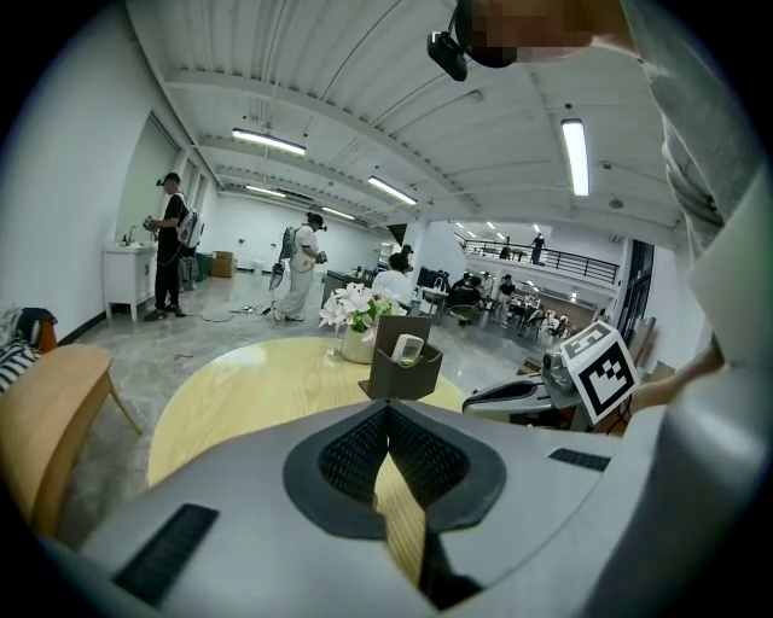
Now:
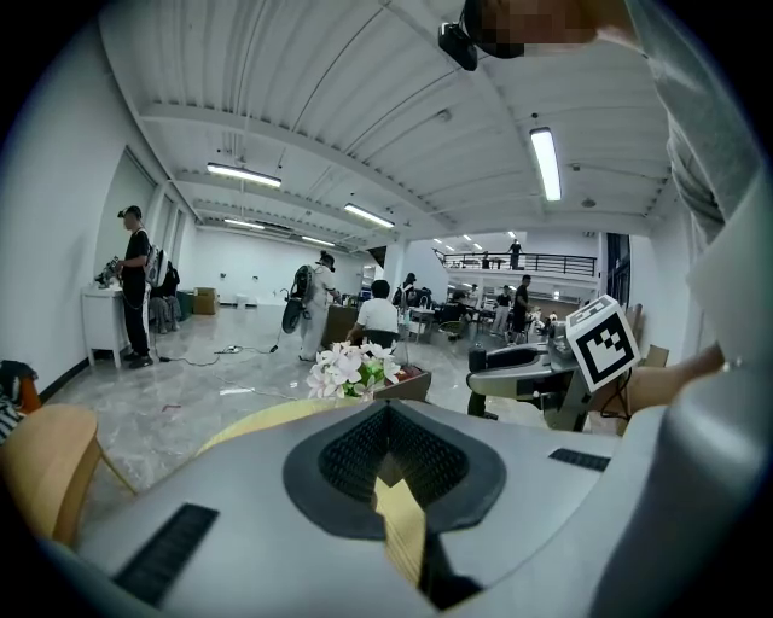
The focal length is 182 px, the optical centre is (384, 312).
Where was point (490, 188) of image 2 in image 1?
[519, 175]
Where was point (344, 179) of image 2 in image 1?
[370, 151]
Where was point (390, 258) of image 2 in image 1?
[409, 237]
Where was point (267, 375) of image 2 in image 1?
[279, 335]
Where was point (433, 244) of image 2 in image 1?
[454, 228]
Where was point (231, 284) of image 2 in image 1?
[249, 250]
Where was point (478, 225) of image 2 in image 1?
[503, 212]
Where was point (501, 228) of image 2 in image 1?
[526, 219]
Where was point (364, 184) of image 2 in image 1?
[389, 157]
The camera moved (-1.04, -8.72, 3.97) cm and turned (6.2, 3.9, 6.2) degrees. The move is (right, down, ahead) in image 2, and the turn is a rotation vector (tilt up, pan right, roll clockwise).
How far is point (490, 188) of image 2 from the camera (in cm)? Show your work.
Same point in image 1: (519, 175)
Lens distortion: too large to triangulate
Depth by eye: about 226.5 cm
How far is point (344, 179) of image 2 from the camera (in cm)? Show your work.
Same point in image 1: (370, 151)
Lens distortion: too large to triangulate
Depth by eye: about 266.8 cm
